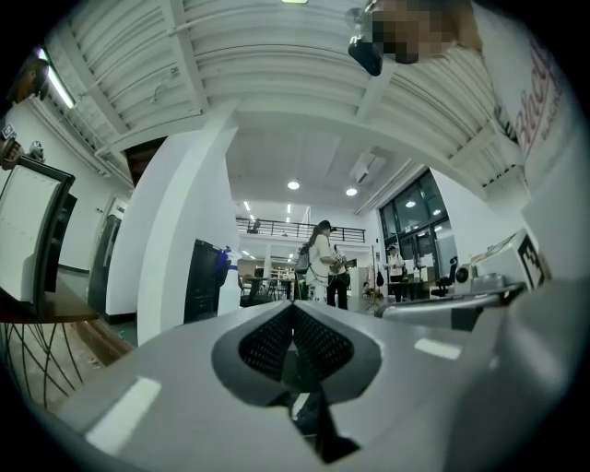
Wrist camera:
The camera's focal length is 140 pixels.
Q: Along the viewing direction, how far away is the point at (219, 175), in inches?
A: Approximately 95.4 in
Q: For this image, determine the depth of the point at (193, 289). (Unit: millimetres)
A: Approximately 1006 mm
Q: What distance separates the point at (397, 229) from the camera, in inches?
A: Approximately 197.5 in
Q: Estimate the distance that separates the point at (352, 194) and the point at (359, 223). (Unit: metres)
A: Approximately 1.665 m
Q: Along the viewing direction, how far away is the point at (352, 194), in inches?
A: Approximately 236.1 in
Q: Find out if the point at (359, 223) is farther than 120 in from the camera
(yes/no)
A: Yes
